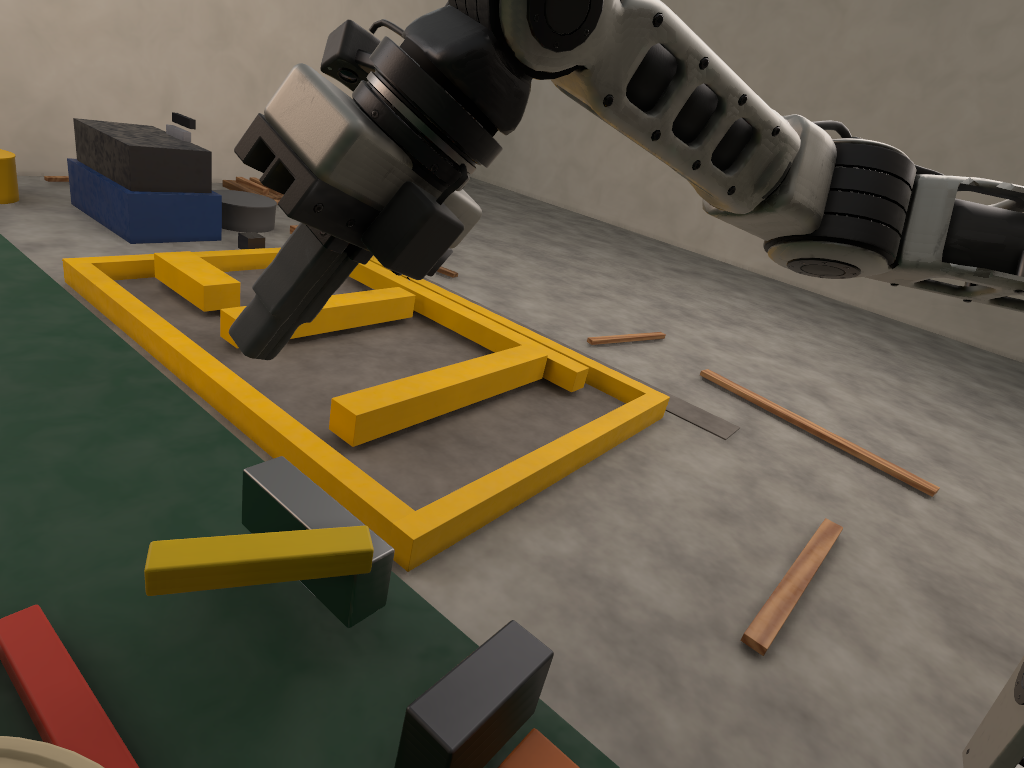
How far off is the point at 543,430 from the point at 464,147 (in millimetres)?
2353

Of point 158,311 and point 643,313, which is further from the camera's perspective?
point 643,313

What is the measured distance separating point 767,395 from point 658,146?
359.4 cm

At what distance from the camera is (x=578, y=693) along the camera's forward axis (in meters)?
1.483

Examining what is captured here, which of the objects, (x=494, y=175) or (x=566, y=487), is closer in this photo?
(x=566, y=487)

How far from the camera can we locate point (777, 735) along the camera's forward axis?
1495 millimetres

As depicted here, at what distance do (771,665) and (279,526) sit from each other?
67.88 inches

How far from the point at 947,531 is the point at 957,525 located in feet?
0.373

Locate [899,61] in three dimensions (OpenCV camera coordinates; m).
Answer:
(3.809, -3.170, 5.947)

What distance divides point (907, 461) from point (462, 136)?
3.615 metres

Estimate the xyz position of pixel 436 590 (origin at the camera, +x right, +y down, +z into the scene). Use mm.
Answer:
(-210, 575, 1686)

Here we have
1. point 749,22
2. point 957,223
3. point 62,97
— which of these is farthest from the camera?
point 749,22

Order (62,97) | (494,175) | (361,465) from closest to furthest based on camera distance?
(361,465) < (62,97) < (494,175)

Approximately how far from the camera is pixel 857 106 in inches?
245.52

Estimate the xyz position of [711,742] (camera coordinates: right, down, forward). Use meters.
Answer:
(0.474, 0.853, 1.439)

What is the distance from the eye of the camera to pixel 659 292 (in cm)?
533.8

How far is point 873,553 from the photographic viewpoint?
7.595ft

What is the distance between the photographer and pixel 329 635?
0.388m

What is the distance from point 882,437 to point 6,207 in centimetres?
541.7

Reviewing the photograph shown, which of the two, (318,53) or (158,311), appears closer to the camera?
(158,311)

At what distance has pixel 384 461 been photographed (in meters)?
2.144

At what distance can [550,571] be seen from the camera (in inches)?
72.86

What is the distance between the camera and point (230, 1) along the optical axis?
501.3 centimetres
